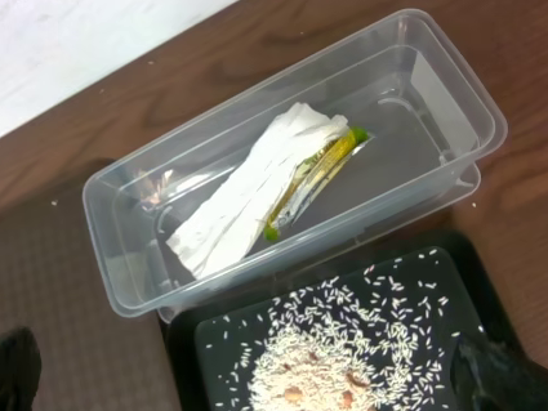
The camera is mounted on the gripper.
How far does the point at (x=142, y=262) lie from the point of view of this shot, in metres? 0.391 m
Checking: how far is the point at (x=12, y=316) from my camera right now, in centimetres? 45.3 cm
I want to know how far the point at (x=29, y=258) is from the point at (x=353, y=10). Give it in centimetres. 46.3 cm
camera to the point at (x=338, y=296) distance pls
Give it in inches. 15.1 in
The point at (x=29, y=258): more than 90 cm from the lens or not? No
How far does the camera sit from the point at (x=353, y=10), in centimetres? 46.2 cm
